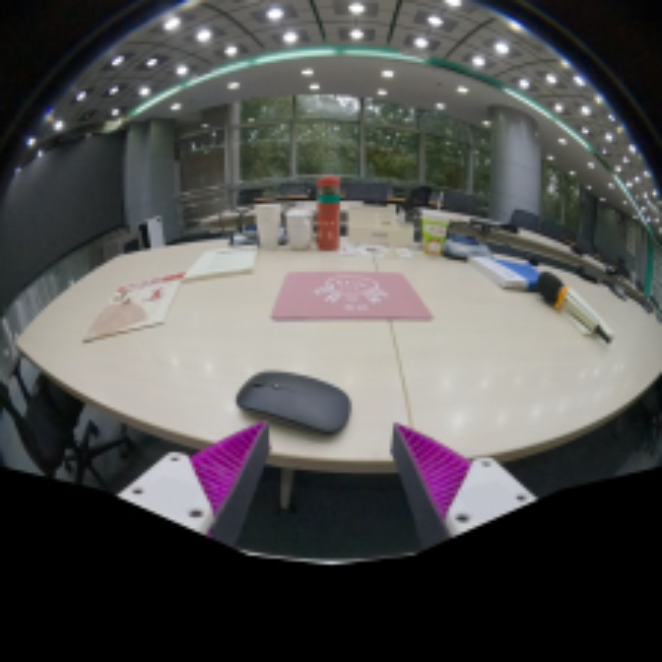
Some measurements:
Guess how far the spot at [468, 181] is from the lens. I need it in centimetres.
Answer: ~449.1 cm
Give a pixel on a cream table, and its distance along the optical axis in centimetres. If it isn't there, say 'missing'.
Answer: [474, 370], 29.1 cm
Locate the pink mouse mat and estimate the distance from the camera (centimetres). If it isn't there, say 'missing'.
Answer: [350, 297], 46.1 cm
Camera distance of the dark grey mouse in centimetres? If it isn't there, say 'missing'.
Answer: ~23.2 cm
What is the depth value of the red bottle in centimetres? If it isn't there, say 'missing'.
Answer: ~68.7 cm
